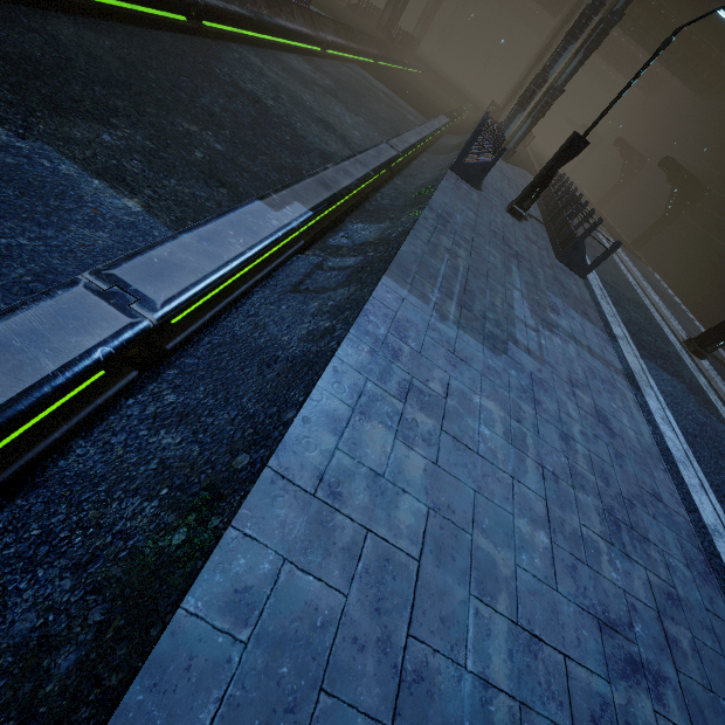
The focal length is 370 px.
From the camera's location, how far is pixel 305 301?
492 centimetres

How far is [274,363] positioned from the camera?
3784 millimetres

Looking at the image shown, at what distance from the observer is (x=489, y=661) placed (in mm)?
2318

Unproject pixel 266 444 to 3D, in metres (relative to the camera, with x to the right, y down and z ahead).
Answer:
(-0.69, 0.59, 2.66)

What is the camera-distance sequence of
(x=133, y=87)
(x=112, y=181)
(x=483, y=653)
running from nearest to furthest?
(x=483, y=653) → (x=112, y=181) → (x=133, y=87)

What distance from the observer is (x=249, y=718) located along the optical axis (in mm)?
1606

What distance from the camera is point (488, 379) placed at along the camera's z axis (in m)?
4.47

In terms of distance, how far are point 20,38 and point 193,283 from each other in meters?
6.34

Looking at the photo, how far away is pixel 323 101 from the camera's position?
42.5ft

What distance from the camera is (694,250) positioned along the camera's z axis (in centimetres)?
2241

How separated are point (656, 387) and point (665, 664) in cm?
635

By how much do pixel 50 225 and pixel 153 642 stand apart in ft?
14.1

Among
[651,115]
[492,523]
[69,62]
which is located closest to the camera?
[492,523]

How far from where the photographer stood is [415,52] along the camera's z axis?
1781 inches

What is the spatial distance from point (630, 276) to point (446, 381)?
1735cm

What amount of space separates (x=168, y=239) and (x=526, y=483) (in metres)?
4.23

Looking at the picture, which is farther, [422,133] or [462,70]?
[462,70]

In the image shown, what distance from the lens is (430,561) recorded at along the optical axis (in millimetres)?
2535

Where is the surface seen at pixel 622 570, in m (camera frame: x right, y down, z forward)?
(2.42, 1.93, 3.54)

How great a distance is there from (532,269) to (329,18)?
21343 mm

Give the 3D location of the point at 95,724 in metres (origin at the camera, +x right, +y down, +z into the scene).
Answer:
(-1.05, 1.42, 1.47)

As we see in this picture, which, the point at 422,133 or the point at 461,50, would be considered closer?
the point at 422,133
